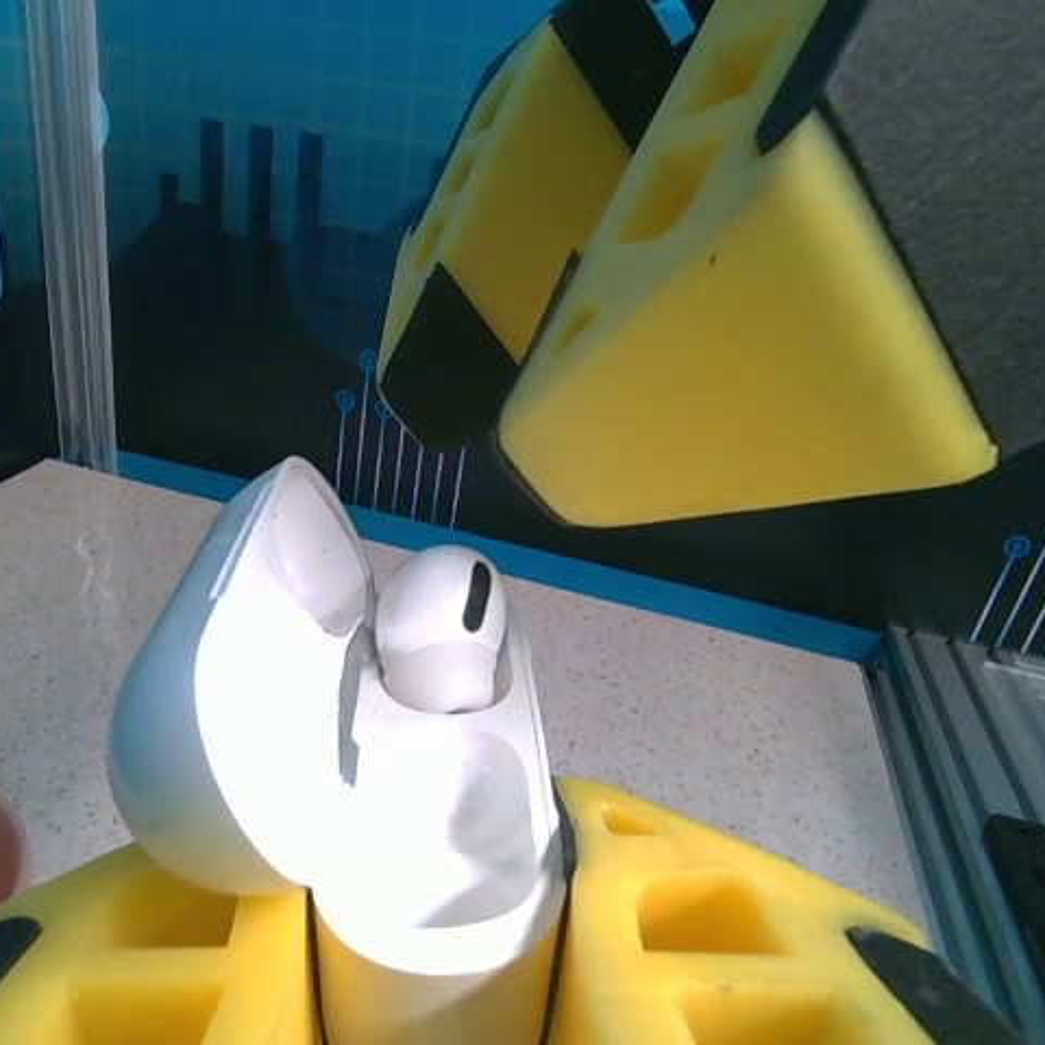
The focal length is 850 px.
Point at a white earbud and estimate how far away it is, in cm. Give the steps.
Location: (438, 630)
Edge pixels: (378, 622), (503, 636)
Size in pixels = √((503 − 378)² + (636 − 622)²) = 126 px
True size ≈ 1.3 cm
Depth = focal length × true size / size in pixels = 850 × 1.3 / 126 = 8.8 cm
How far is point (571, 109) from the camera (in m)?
0.126
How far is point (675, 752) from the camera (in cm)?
51.1
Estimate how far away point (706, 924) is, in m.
0.067
